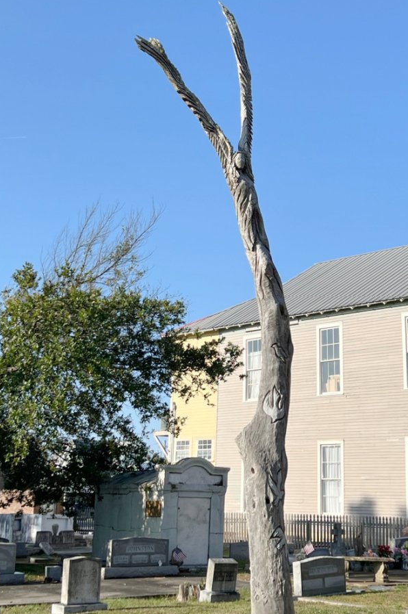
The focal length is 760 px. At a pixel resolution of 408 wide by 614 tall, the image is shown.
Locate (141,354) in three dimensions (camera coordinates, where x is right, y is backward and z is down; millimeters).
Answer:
(-1937, -23637, 1482)

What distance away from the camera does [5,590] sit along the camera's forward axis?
55.1 feet

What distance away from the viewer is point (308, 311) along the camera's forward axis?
29.4 meters

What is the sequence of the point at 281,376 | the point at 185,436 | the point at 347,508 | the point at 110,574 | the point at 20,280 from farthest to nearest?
the point at 185,436
the point at 347,508
the point at 20,280
the point at 110,574
the point at 281,376

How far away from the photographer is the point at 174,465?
2207 cm

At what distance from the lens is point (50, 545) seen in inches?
1041

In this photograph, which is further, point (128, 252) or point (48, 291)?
point (128, 252)

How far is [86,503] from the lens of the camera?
25295 mm

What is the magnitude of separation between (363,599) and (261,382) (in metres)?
6.08

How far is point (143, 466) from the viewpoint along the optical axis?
82.8 feet

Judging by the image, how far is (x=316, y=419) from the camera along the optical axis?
28617 millimetres

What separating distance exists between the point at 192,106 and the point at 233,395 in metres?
19.3

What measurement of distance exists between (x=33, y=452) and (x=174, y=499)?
14.2 ft

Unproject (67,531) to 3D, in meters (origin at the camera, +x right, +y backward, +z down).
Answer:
(-5.30, -29.69, 8.71)

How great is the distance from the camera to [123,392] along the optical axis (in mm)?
22612

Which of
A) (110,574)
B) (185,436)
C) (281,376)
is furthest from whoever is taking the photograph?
(185,436)

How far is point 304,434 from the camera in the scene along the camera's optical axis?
94.7 ft

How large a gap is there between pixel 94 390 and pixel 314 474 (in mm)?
10661

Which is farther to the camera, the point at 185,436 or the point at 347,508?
the point at 185,436

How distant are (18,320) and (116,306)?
2.84 m

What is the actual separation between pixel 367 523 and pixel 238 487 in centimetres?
659

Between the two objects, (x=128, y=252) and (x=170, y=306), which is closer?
(x=170, y=306)

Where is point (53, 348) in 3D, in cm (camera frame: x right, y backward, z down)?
(-412, -2082, 112)
